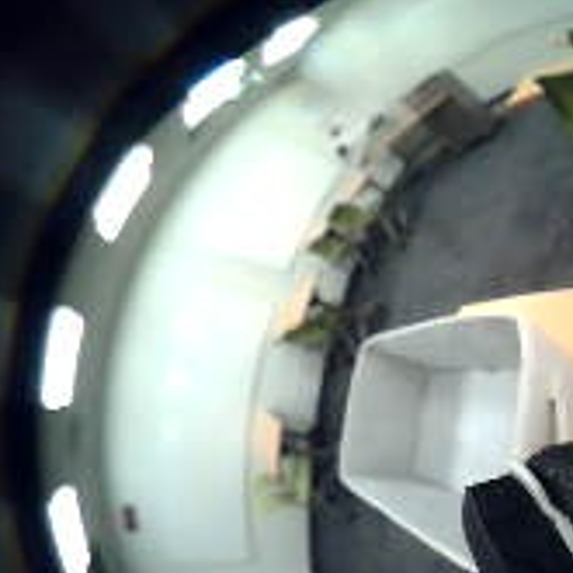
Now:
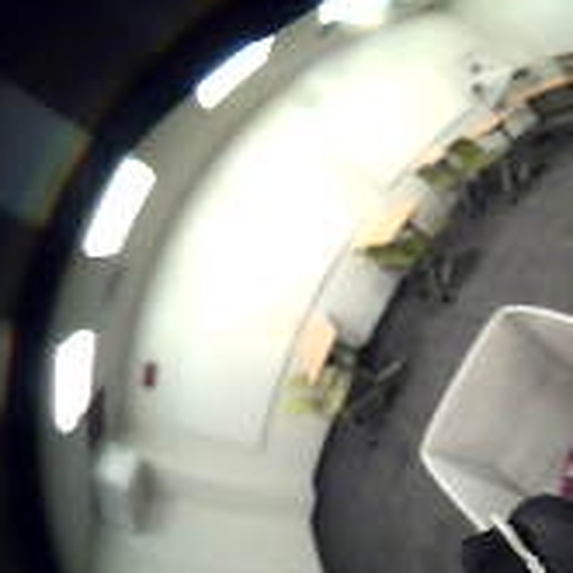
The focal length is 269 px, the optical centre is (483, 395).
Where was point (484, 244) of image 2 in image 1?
[387, 296]
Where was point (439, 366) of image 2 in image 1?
hidden
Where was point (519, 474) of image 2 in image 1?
[437, 472]
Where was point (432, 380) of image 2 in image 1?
hidden
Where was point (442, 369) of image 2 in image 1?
hidden
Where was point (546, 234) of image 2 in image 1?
[437, 267]
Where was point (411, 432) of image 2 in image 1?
hidden
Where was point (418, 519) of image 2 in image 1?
[415, 567]
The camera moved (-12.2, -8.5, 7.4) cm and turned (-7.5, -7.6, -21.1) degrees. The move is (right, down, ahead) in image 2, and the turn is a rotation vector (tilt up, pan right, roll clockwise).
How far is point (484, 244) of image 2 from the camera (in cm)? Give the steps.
Match in image 1: (387, 296)
Lens distortion: too large to triangulate
Depth by eye ≈ 190.2 cm
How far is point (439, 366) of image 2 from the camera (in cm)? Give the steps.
Match in image 1: hidden, so can't triangulate
Depth by eye ≈ 172.8 cm
